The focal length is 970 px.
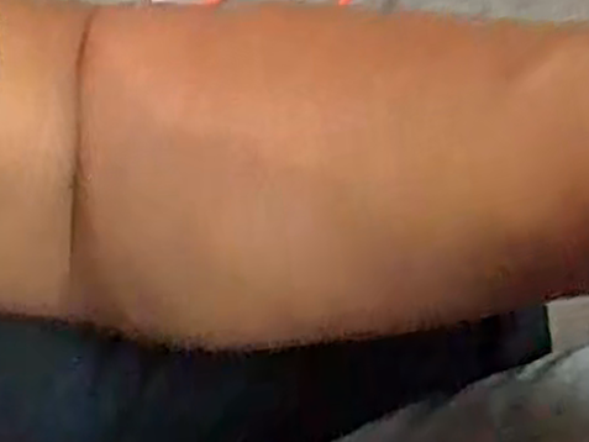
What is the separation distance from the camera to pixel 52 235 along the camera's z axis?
260 millimetres

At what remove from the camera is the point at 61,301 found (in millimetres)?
279

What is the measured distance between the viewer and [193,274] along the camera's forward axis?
25.1 cm

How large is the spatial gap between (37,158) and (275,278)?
0.219 feet

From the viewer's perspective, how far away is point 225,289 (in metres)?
0.250

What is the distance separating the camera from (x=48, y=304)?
28.0cm

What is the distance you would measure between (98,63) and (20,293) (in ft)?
0.218

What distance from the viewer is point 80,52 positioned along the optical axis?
0.856ft

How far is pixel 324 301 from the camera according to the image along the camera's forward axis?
24.1 centimetres

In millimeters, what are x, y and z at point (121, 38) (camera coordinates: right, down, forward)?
(-46, -49, 262)

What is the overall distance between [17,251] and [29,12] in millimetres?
63

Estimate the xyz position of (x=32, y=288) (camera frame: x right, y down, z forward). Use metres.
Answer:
(-0.069, 0.017, 0.274)

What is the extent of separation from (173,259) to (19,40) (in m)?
0.072

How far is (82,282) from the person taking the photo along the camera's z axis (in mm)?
268

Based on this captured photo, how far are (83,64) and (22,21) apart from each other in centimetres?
2.2

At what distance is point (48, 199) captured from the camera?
0.254 meters

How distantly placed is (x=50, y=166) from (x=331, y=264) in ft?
0.252

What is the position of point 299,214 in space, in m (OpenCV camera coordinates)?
(0.001, -0.002, 0.229)
